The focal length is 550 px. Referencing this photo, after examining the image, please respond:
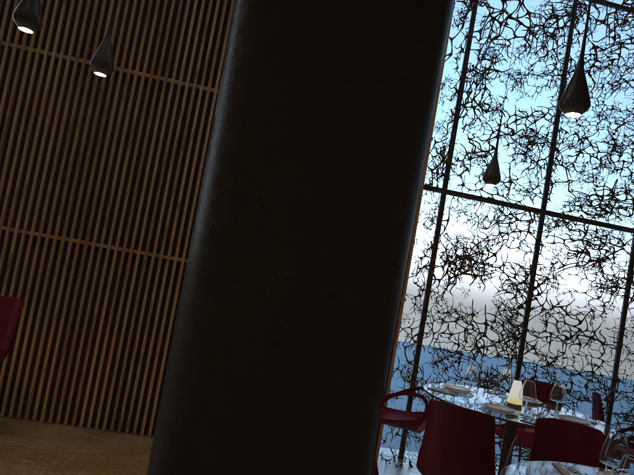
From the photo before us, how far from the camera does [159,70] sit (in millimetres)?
6008

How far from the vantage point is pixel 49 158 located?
229 inches

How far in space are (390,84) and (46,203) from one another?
19.5 feet

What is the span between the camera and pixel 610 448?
9.29ft

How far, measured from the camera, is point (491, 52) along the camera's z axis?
685cm

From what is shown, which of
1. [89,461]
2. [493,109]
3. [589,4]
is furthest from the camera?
[493,109]

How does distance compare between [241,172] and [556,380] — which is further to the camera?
[556,380]

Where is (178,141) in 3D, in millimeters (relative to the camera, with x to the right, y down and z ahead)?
(-1529, -1227, 6066)

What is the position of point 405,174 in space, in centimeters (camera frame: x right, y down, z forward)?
(11, -9, 67)

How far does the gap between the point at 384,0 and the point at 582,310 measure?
7427 millimetres

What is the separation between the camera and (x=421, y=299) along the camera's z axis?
685cm

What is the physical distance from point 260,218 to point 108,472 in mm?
4880

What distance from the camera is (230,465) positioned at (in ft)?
1.97

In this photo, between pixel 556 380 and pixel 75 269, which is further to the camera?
pixel 556 380

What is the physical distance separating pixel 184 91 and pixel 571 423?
496 centimetres

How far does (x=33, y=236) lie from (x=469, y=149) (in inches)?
205

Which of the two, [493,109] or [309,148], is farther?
[493,109]

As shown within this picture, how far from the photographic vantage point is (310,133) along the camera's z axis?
24.4 inches

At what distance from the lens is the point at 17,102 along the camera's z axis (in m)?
5.83

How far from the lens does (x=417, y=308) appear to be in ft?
22.4

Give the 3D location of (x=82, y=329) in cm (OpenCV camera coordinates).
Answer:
(-250, 82, 585)

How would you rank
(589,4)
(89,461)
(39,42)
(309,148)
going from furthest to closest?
(39,42), (89,461), (589,4), (309,148)

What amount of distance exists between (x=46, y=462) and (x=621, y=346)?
22.3 ft
